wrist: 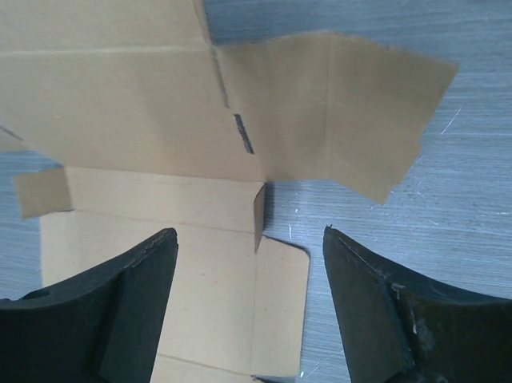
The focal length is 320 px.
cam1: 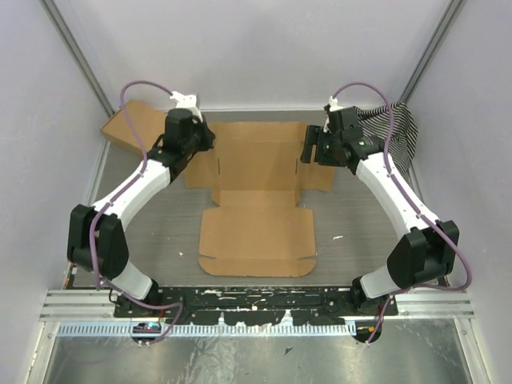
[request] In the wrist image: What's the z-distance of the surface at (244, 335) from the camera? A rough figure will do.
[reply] 15in
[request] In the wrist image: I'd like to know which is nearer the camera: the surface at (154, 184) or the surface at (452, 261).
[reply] the surface at (452, 261)
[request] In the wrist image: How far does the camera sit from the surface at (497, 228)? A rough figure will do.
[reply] 11in
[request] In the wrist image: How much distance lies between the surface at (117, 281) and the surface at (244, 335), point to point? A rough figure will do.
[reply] 13in
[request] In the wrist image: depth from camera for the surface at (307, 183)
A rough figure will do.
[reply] 13in
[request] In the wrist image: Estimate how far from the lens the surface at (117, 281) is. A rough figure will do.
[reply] 3in
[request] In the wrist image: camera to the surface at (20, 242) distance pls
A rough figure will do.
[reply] 17in
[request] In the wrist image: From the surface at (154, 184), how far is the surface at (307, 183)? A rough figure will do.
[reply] 7in
